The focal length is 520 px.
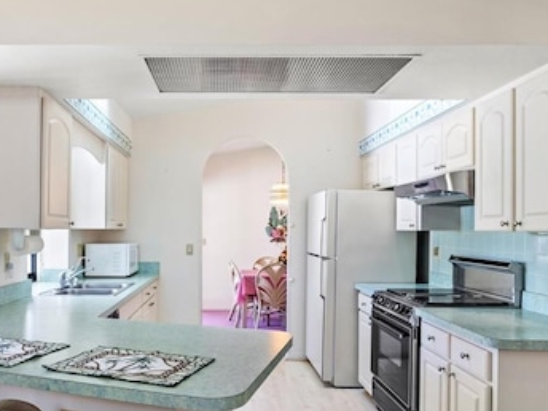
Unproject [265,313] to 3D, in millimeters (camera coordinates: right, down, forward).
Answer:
(-128, 1373, 6643)

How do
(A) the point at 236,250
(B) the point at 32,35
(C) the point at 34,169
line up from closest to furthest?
(B) the point at 32,35
(C) the point at 34,169
(A) the point at 236,250

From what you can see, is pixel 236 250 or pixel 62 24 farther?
pixel 236 250

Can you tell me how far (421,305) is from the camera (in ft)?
10.3

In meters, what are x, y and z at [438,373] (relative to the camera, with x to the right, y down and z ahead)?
(0.84, 0.87, 2.80)

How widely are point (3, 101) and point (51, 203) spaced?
0.56 metres

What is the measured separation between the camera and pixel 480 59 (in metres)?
2.39

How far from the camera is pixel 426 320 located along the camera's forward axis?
297cm

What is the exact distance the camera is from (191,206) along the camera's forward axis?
18.1 ft

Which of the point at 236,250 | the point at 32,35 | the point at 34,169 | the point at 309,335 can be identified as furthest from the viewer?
the point at 236,250

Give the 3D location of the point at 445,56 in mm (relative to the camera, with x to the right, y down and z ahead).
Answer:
(697, -613, 2328)

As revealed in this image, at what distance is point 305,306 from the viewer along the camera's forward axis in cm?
526

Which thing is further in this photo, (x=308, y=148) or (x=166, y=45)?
(x=308, y=148)

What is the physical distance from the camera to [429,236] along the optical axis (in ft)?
14.8

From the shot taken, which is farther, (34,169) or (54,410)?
(34,169)

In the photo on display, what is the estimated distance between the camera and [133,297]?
377 cm

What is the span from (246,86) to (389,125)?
2.17 meters

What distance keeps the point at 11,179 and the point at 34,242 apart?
585 mm

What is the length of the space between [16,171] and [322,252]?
2.78m

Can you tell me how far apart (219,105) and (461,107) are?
289 centimetres

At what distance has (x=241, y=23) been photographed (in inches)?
83.8

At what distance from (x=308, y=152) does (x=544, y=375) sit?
3522mm

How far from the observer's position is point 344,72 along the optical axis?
2526 mm
